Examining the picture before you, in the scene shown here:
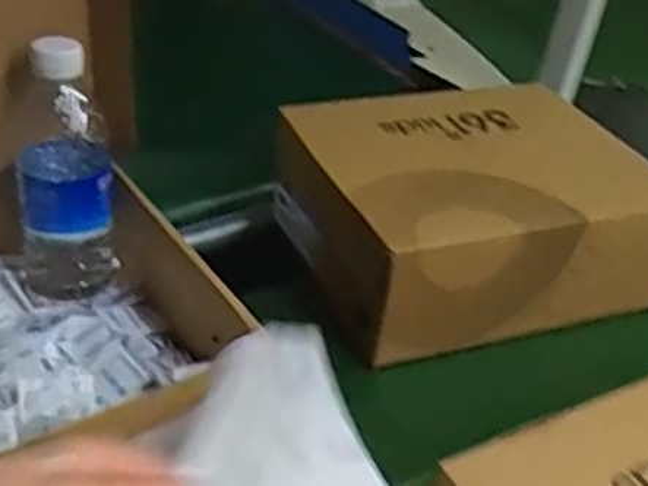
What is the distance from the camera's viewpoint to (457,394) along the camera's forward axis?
2.368 ft

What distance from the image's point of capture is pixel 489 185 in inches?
28.38

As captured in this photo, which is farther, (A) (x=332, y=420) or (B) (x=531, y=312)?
(B) (x=531, y=312)

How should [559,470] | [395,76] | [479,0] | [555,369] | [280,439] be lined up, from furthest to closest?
1. [479,0]
2. [395,76]
3. [555,369]
4. [559,470]
5. [280,439]

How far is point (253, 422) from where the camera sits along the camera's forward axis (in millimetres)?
437

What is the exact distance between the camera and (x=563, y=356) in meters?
0.755

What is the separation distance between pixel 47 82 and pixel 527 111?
0.450 meters

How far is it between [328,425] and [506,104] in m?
0.453

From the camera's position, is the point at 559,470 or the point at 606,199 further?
the point at 606,199

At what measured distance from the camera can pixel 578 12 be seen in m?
0.851

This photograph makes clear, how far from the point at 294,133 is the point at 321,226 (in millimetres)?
83

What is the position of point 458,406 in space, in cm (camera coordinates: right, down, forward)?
(10.9, 13.2, 72.1)

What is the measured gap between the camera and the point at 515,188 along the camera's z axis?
71.8 cm

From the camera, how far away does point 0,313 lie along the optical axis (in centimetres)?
61.1

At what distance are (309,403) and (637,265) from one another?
1.241ft

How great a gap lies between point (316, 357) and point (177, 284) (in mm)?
190

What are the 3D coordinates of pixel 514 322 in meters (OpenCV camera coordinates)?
(0.156, 0.065, 0.733)

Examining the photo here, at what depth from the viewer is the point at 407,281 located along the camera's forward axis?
2.153 ft

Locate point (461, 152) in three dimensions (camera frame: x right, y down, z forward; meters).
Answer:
(0.116, -0.076, 0.753)

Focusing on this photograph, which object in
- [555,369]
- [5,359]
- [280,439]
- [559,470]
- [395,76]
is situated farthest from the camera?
[395,76]

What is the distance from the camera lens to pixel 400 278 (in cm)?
65.0

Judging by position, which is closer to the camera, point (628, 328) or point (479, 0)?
point (628, 328)

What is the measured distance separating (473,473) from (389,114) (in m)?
0.398
